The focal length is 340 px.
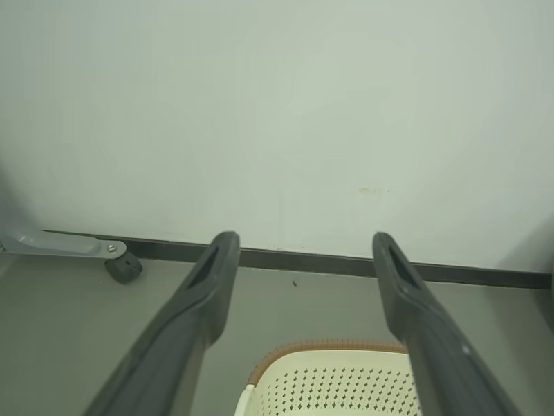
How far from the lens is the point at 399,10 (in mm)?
421

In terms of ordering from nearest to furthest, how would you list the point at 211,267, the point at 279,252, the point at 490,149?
the point at 211,267 < the point at 490,149 < the point at 279,252

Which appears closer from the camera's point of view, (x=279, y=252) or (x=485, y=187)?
(x=485, y=187)

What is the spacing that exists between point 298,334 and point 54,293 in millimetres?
445

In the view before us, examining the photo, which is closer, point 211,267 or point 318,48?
point 211,267

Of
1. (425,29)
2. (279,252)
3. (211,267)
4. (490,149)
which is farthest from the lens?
(279,252)

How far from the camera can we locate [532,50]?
0.427 meters

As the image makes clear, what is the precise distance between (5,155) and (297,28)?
20.34 inches

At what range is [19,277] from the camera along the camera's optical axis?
63.5 centimetres

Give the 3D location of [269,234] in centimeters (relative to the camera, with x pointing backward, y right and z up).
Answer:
(-64.3, -1.2, -5.2)

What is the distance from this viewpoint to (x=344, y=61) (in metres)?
0.461

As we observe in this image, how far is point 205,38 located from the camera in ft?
1.509

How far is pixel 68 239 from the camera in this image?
0.618 m

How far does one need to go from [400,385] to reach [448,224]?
31.2 cm

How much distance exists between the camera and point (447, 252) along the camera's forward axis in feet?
2.092

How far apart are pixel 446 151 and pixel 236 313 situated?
45.1 cm

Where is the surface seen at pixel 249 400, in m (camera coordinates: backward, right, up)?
(-0.333, -0.028, -0.199)

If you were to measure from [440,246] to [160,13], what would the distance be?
600 millimetres

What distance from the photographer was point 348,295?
0.644 m

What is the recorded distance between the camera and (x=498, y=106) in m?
0.473

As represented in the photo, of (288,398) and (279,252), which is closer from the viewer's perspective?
(288,398)

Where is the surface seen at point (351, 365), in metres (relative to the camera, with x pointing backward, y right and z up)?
(-0.416, 0.098, -0.206)

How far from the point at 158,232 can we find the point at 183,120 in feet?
0.777
